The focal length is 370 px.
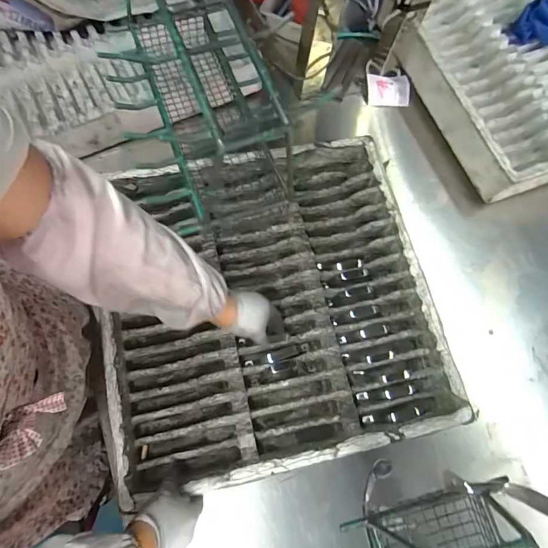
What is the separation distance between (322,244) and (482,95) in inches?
19.24

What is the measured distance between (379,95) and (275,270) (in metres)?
0.499

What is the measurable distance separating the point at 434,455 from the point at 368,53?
857 millimetres

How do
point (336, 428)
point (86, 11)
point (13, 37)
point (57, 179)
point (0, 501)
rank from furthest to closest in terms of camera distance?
point (13, 37)
point (86, 11)
point (336, 428)
point (0, 501)
point (57, 179)

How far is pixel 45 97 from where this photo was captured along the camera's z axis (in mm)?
761

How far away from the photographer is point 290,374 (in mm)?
631

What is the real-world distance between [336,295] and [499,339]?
32.4 cm

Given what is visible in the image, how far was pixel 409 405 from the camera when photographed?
2.073 feet

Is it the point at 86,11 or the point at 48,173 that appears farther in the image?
the point at 86,11

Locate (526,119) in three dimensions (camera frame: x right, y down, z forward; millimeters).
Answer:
(518, -317, 785)

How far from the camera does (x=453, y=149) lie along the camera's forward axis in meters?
0.789

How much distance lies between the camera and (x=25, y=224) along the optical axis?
28.6 cm

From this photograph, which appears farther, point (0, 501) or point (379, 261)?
point (379, 261)

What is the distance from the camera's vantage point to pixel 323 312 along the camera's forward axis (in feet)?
2.044

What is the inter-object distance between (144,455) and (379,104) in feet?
2.800

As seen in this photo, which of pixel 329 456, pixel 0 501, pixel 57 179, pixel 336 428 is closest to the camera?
pixel 57 179

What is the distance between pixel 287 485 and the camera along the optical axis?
60.1 centimetres

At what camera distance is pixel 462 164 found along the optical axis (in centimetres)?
79.0

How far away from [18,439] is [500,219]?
912 mm

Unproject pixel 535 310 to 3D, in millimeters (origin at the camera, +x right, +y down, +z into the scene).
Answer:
(513, 72, 749)

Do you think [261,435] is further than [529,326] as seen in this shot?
No

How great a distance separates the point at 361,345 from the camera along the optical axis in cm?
63.4

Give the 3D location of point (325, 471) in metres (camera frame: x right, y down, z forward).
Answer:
(0.082, 0.318, 0.600)
